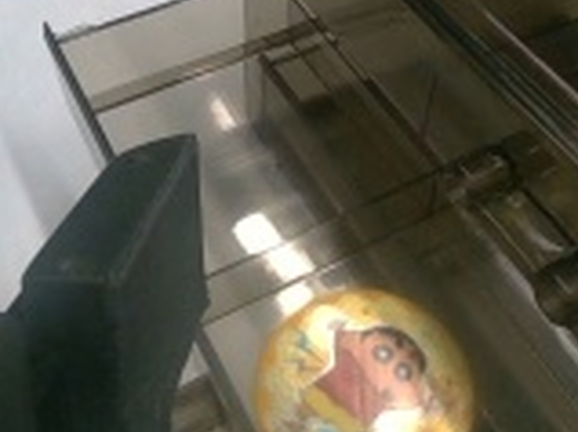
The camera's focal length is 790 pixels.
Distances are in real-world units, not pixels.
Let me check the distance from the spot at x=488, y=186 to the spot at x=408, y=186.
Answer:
5.4 centimeters
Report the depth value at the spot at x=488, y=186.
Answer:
13.1 centimeters
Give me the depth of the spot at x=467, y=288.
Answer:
18.4 centimeters
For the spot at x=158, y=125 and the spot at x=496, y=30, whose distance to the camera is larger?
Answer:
The spot at x=158, y=125
